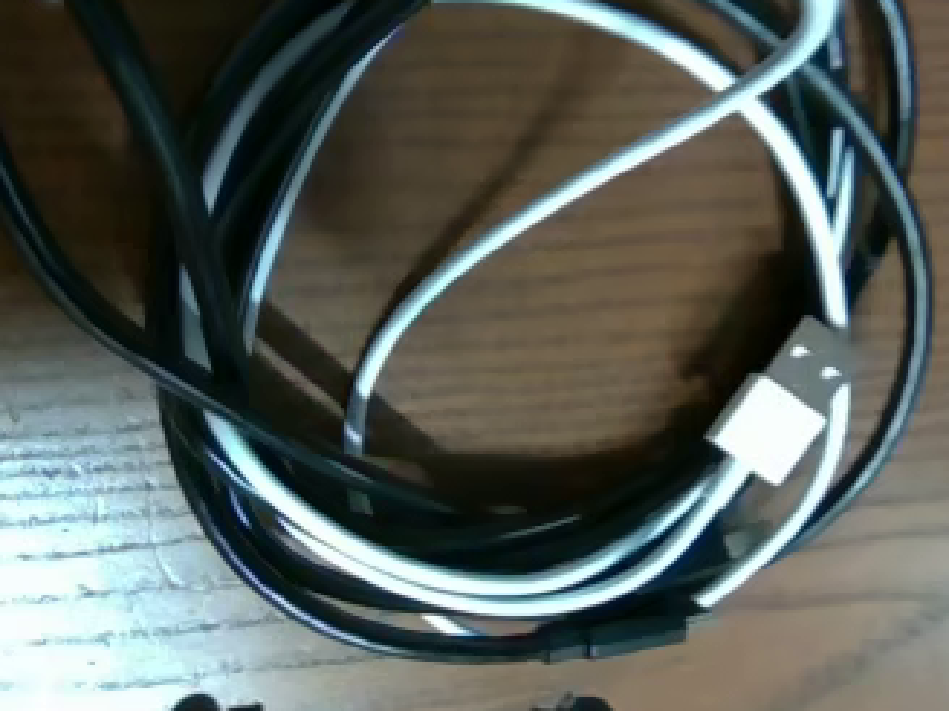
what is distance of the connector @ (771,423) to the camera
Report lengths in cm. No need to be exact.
15 centimeters

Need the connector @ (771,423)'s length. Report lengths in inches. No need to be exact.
1 inch

